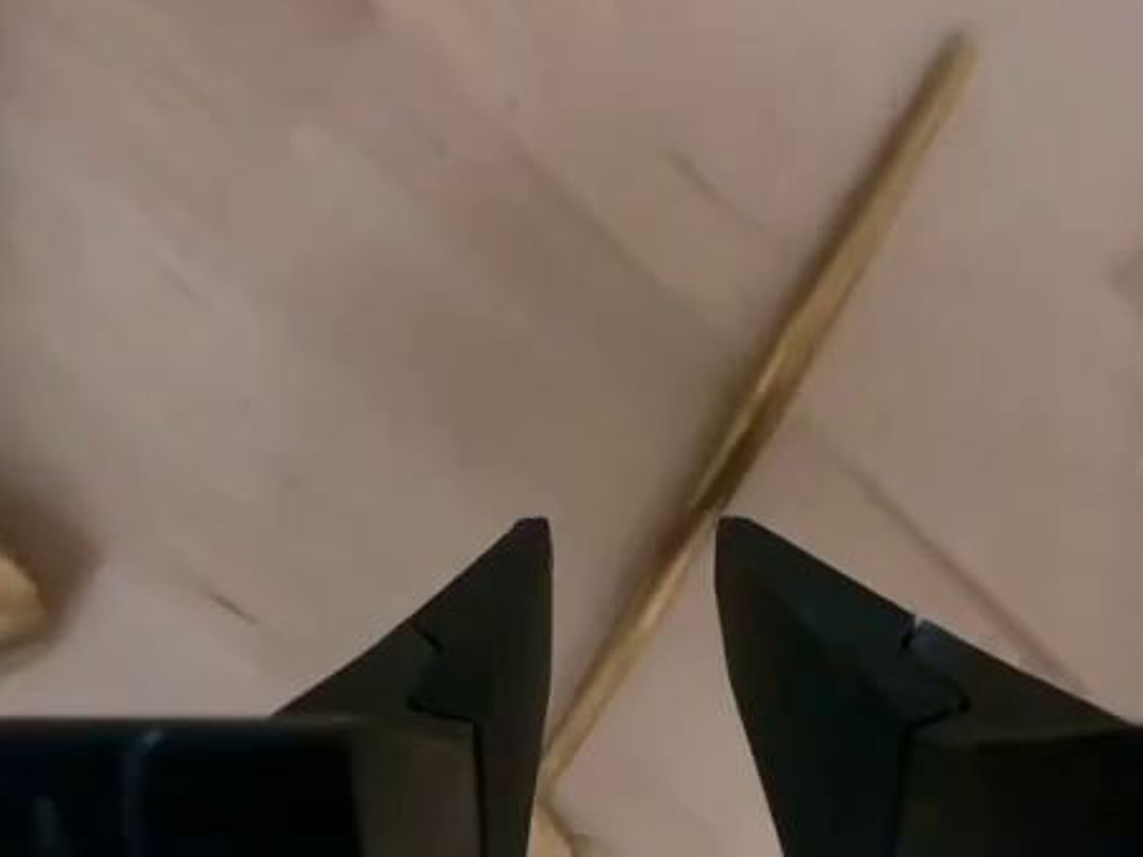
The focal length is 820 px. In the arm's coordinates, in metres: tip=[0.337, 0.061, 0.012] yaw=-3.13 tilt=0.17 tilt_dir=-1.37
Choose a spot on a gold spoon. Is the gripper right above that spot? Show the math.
Gold spoon: pixel (777, 377)
Going straight down, the gripper lands at: (640, 502)
Offset right in the image: about 0.020 m
Offset up in the image: about 0.020 m
Image right, in the arm's axes = (cos(yaw), sin(yaw)) = (cos(-3.13), sin(-3.13)) = (-1.000, -0.012)
Image up, in the arm's axes = (-sin(yaw), cos(yaw)) = (0.012, -1.000)
Move = offset right * image right + offset up * image up = 0.020 * (-1.000, -0.012) + 0.020 * (0.012, -1.000) = (-0.020, -0.020) m
New position = tip + move = (0.337, 0.061) + (-0.020, -0.020) = (0.317, 0.041) m
Distance to move = sqrt((-0.020)^2 + (-0.020)^2) = 0.028 m
Lined up (within 0.02 m)? 0.028 >= 0.02, so no
